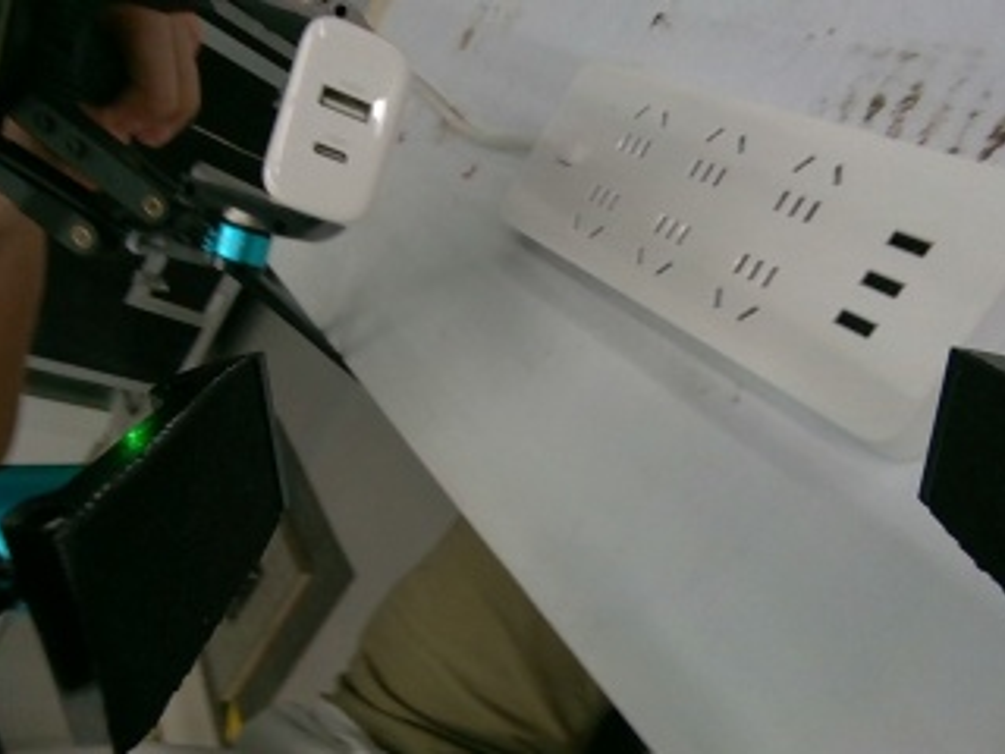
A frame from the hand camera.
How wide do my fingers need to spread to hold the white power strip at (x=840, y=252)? Maybe 8.4 cm.
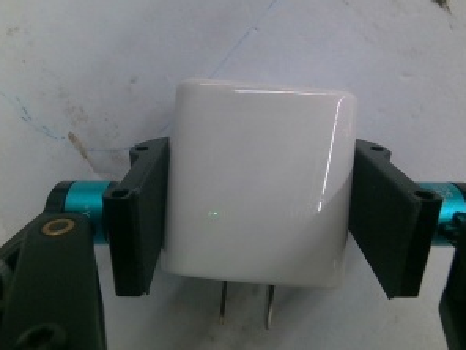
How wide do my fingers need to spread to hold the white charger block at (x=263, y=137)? Maybe 4.3 cm.
